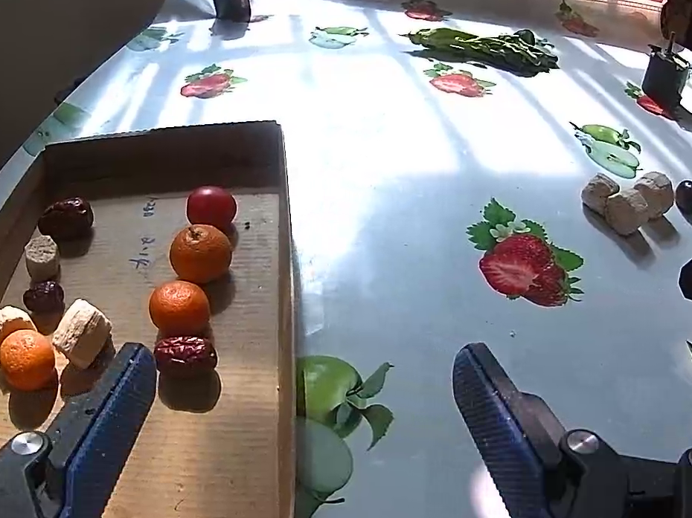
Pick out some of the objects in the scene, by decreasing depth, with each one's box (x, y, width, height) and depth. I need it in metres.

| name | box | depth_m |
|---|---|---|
| green leafy vegetable | [406, 27, 153, 50] | 0.465 |
| dried red date | [37, 197, 57, 43] | 0.285 |
| red round fruit | [187, 186, 50, 44] | 0.282 |
| orange tangerine | [169, 224, 64, 60] | 0.246 |
| dried red date | [23, 280, 42, 34] | 0.240 |
| orange tangerine | [148, 280, 62, 55] | 0.218 |
| dried red date | [154, 336, 63, 42] | 0.205 |

